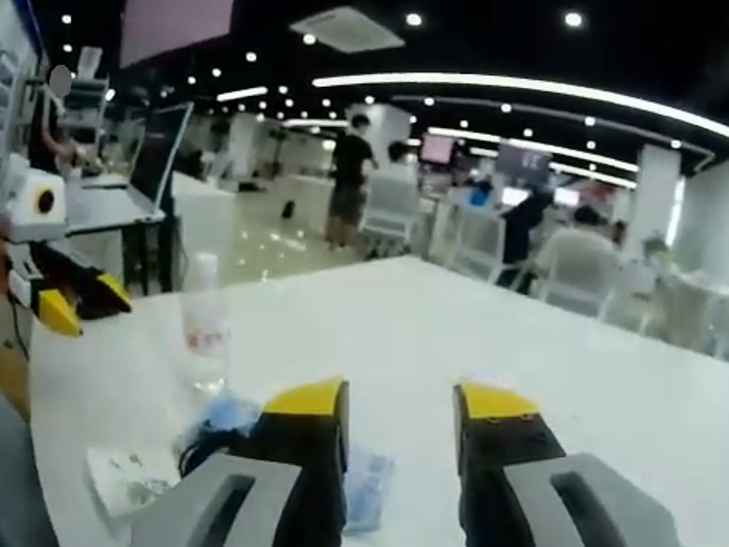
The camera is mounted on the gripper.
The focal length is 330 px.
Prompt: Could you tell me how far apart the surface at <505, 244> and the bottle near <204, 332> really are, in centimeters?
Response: 226 centimetres

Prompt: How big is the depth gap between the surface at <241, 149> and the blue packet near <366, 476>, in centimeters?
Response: 437 centimetres

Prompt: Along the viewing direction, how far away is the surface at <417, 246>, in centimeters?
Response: 366 centimetres

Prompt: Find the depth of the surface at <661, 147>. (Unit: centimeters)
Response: 341 centimetres

